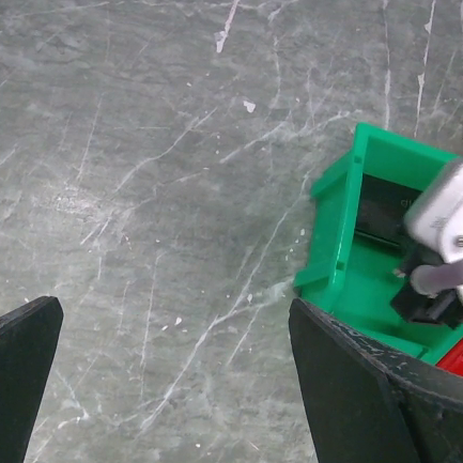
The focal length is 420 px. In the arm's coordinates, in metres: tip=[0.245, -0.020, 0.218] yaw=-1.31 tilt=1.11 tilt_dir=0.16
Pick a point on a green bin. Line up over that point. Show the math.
Green bin: pixel (366, 291)
Where the gripper would land: (146, 337)
Gap right in the image ≈ 0.204 m
Gap up in the image ≈ 0.045 m
Image right, in the arm's axes = (cos(yaw), sin(yaw)) = (cos(-1.31), sin(-1.31)) = (0.258, -0.966)
Image up, in the arm's axes = (-sin(yaw), cos(yaw)) = (0.966, 0.258)
Move = gap right × image right + gap up × image up = 0.204 × (0.258, -0.966) + 0.045 × (0.966, 0.258) = (0.096, -0.185) m
Target = tip + move = (0.245, -0.020) + (0.096, -0.185) = (0.341, -0.205) m
Length of the move = √(0.096² + (-0.185)²) = 0.208 m
Lined up already (within 0.02 m)? 0.208 ≥ 0.02, so no
